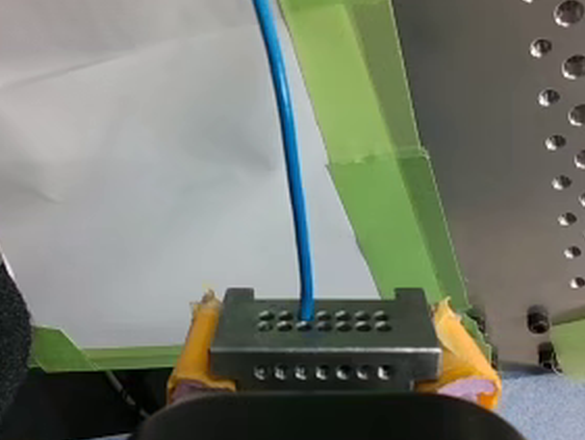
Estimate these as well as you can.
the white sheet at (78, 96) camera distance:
11.6 inches.
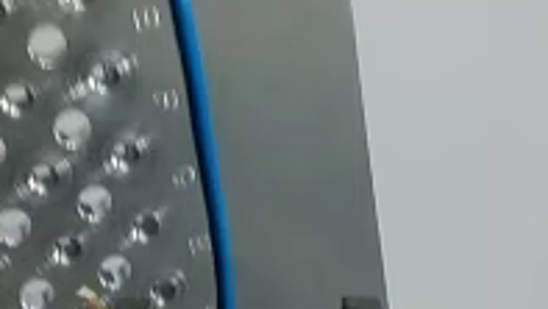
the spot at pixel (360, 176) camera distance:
8.7 inches.
